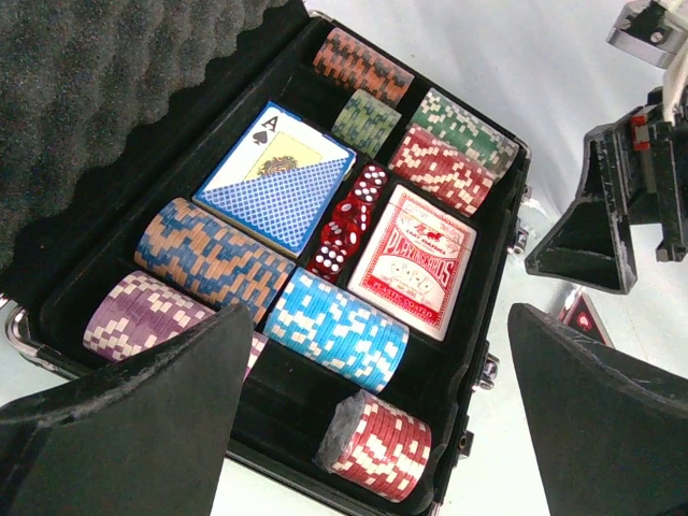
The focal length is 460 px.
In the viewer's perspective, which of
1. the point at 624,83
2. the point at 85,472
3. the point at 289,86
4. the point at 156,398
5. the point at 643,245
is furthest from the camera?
the point at 624,83

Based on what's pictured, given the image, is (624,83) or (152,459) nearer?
(152,459)

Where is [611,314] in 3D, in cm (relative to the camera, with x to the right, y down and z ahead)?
(22.4, 4.7, 36.8)

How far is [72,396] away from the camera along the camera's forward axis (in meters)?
0.081

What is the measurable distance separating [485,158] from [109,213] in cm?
24.5

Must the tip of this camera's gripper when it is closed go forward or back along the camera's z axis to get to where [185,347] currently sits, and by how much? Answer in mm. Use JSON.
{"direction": "back", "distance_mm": 43}

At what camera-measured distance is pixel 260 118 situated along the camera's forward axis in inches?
11.55

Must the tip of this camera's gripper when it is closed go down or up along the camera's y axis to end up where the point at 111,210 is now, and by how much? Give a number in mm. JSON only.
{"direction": "up", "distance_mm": 40}

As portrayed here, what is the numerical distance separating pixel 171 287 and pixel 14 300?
0.192 feet

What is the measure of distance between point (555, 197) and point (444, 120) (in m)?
0.152

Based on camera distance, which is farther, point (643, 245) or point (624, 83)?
point (624, 83)

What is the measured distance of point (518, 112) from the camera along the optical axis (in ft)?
1.471

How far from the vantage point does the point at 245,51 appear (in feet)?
0.974

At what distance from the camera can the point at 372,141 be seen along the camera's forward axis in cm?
30.6

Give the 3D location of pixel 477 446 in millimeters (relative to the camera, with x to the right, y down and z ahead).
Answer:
(83, 116, 277)

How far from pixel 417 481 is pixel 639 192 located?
0.684ft

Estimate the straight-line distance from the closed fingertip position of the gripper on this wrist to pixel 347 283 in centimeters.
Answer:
11.6

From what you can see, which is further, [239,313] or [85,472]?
[239,313]

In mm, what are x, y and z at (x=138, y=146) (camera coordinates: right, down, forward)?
(-104, -56, 243)

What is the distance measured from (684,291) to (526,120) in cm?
22.7

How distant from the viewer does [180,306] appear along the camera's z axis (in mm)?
208

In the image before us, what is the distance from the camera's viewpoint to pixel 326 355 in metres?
0.230

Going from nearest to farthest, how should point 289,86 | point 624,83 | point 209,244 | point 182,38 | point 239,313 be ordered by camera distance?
point 239,313, point 209,244, point 182,38, point 289,86, point 624,83

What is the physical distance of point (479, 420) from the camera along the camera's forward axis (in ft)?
0.937

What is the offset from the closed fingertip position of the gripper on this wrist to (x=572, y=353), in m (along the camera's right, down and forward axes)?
(0.038, 0.002, -0.055)

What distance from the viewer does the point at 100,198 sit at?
22.5 cm

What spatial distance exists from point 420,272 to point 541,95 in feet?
1.028
